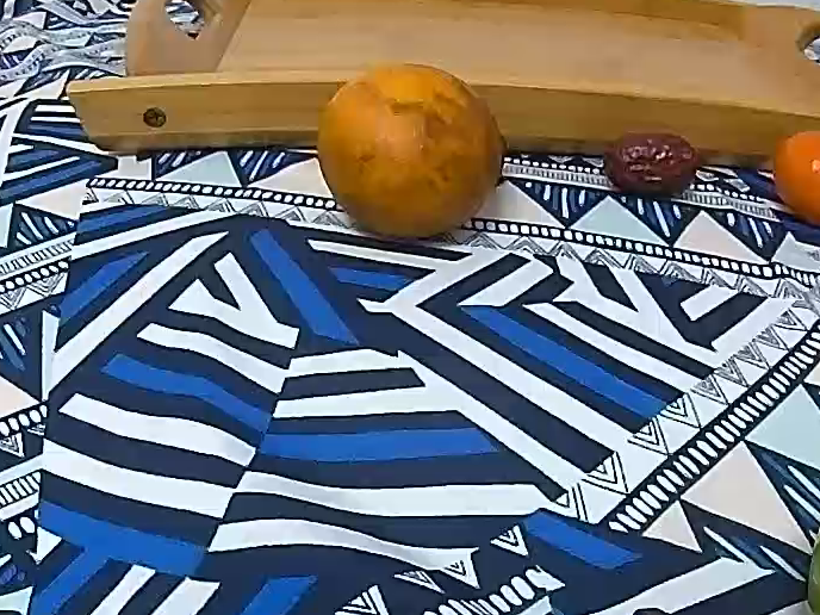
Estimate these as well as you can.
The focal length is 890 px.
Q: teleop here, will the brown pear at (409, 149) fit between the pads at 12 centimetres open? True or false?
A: true
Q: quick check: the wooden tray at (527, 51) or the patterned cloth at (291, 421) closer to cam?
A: the patterned cloth
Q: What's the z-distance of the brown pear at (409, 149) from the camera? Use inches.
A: 8.9 inches
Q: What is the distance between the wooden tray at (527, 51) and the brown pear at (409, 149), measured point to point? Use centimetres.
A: 21.0 centimetres
